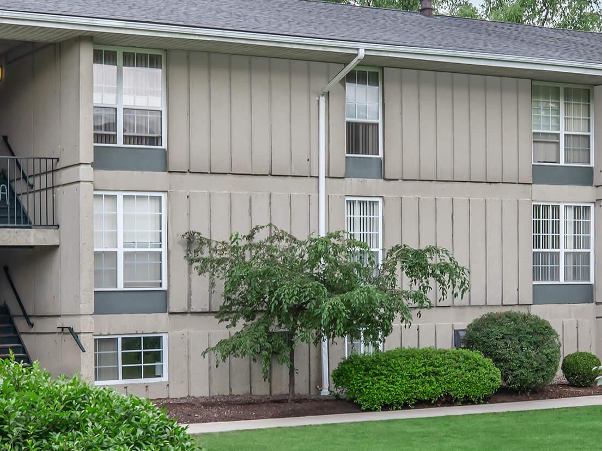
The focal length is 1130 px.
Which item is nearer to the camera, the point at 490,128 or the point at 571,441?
the point at 571,441

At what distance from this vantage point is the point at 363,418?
656 inches

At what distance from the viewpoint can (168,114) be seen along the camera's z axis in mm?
18808

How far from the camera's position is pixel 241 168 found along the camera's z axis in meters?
19.2

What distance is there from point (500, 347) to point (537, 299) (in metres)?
2.48

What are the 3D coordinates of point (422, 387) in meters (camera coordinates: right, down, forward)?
(1.92, 2.56, 17.77)

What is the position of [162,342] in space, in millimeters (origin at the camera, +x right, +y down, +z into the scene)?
(-2233, 1908, 18719)

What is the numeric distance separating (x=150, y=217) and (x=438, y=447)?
7180 mm

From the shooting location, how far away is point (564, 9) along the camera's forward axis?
44.2 m

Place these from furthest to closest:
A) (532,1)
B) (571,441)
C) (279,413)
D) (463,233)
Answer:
(532,1)
(463,233)
(279,413)
(571,441)

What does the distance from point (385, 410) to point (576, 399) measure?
3.53 meters

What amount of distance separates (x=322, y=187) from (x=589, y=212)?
5.84m

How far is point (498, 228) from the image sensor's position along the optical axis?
21.0 metres

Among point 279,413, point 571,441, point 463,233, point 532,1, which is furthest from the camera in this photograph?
point 532,1

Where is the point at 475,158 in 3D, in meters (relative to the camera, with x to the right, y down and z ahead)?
(3.25, -1.26, 20.94)

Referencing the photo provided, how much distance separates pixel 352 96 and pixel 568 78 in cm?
440

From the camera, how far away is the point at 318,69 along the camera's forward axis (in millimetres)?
19758

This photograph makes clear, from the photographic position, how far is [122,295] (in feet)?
60.6

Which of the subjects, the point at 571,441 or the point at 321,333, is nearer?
the point at 571,441

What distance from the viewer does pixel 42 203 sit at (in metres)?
19.0

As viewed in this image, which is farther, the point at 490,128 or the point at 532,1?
the point at 532,1

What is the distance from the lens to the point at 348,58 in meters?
19.5

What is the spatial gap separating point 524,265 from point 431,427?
6573mm
